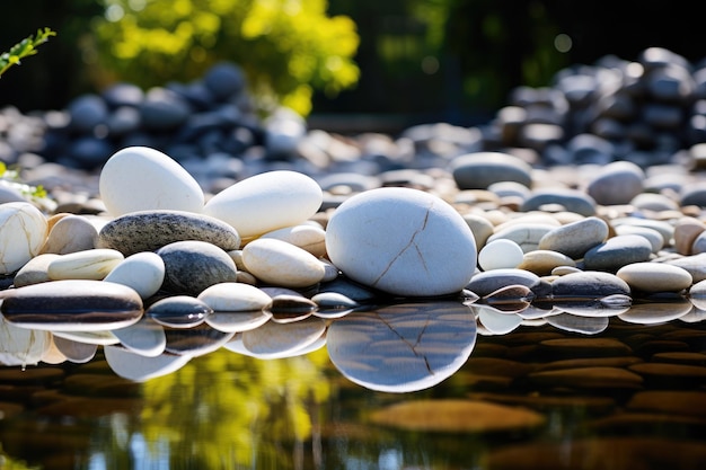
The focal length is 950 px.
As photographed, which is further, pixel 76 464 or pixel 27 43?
pixel 27 43

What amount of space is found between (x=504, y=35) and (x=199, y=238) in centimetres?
1678

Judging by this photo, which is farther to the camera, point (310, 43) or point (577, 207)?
point (310, 43)

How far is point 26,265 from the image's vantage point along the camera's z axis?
3.65 m

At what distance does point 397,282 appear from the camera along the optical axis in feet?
11.7

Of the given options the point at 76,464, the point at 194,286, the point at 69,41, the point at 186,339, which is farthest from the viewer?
the point at 69,41

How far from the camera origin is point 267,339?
113 inches

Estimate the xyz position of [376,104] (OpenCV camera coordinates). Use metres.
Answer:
(0.61, -3.45, 25.00)

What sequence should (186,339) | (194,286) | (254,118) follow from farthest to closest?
(254,118) > (194,286) > (186,339)

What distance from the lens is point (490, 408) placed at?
202 cm

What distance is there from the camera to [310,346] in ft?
9.09

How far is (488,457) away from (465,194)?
413 centimetres

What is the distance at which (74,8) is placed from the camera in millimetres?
19562

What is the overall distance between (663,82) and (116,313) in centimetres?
958

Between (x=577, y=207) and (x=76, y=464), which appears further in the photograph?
(x=577, y=207)

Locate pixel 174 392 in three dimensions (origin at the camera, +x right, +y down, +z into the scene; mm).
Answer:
(-415, 367, 2199)

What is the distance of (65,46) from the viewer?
19703 millimetres

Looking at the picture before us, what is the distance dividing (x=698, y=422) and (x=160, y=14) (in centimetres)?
1312

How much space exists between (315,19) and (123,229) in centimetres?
1071

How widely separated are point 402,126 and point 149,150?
13190 millimetres

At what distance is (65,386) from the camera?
228cm

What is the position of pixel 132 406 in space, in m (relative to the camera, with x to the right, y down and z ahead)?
(-0.48, 0.37, 2.07)

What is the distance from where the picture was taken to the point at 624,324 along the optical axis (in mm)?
3127
